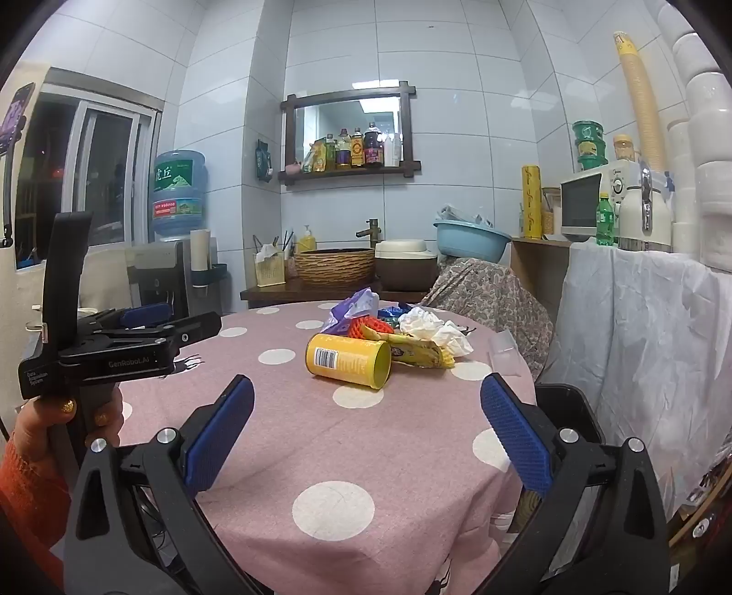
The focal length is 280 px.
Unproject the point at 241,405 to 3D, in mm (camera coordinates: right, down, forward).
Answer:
(-50, 43, 97)

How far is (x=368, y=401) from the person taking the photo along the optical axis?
360 millimetres

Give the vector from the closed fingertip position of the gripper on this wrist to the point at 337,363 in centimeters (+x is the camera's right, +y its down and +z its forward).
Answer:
(-4.2, 5.8, 25.5)

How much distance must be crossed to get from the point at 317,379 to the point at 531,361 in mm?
969

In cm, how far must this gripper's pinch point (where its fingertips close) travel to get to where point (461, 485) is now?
18.0

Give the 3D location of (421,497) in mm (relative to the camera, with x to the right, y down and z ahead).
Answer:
(48, 177, 198)

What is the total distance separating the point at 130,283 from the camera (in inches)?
38.07

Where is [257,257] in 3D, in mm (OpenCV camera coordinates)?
(-494, -174, 1200)

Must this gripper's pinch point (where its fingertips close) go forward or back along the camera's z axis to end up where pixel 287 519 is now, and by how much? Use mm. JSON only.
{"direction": "forward", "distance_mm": 43}

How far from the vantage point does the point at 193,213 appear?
1043 millimetres

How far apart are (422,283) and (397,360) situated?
0.614 meters

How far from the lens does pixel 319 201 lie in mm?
1482

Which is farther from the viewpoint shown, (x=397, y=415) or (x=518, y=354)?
(x=518, y=354)

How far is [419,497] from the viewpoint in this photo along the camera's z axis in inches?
7.78

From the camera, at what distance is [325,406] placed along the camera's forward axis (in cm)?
34.7

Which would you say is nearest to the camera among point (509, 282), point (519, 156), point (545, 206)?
point (509, 282)

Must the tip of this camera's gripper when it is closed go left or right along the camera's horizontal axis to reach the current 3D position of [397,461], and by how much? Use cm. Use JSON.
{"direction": "right", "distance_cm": 2.9}

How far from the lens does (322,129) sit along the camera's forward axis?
4.605ft

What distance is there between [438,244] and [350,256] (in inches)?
15.32

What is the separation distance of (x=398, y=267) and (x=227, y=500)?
905 mm

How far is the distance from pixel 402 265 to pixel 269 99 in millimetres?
1209

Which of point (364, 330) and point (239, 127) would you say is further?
point (239, 127)

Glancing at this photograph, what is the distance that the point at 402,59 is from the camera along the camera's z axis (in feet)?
3.972

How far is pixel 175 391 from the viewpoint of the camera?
352mm

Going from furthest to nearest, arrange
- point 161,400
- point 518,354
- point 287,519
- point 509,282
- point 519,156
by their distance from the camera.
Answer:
point 519,156, point 509,282, point 518,354, point 161,400, point 287,519

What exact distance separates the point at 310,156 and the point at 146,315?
1.374 m

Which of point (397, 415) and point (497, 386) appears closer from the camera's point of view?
point (497, 386)
